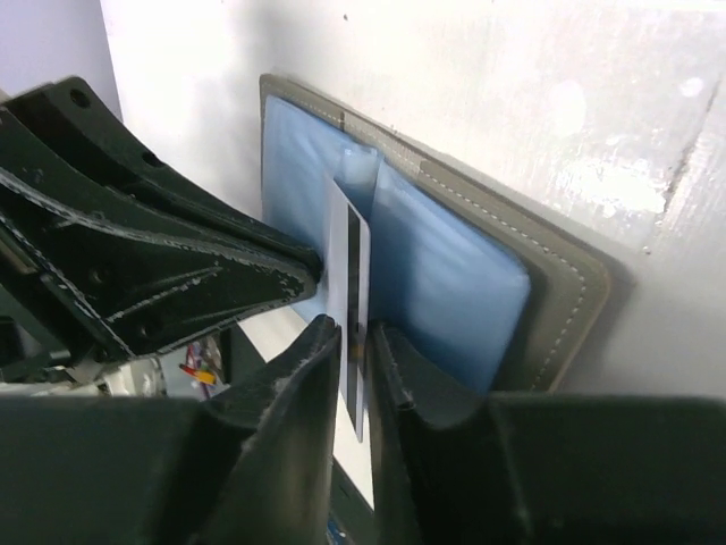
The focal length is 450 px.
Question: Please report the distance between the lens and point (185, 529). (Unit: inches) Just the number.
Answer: 1.2

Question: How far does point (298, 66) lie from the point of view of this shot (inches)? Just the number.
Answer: 6.6

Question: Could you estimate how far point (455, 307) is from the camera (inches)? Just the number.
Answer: 4.6

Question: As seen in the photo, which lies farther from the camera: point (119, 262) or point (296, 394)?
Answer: point (119, 262)

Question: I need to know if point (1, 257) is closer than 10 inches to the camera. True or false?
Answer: True.

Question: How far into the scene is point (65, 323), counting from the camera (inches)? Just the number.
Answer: 6.3

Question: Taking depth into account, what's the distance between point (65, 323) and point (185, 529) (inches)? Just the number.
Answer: 6.4

